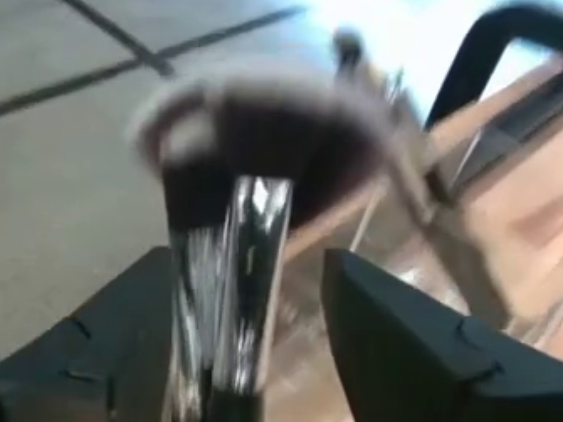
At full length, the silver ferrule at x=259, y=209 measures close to 0.048 m.
